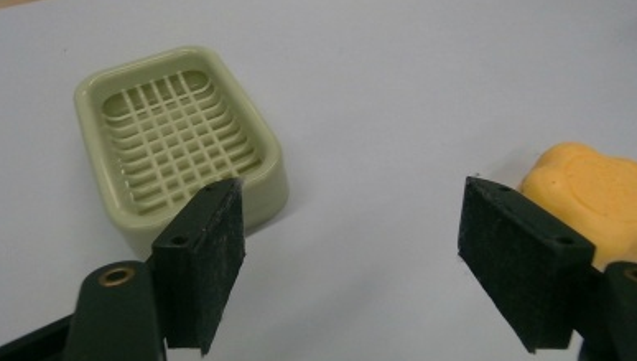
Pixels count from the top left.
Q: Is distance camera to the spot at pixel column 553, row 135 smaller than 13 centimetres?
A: no
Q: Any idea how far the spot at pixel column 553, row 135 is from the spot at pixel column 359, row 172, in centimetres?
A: ~13.2 centimetres
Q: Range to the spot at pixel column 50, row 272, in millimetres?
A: ~170 millimetres
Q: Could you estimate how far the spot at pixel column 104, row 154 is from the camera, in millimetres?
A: ~176 millimetres
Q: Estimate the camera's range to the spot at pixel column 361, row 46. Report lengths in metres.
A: ~0.283 metres
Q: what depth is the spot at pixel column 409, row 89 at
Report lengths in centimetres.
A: ~25.5 centimetres
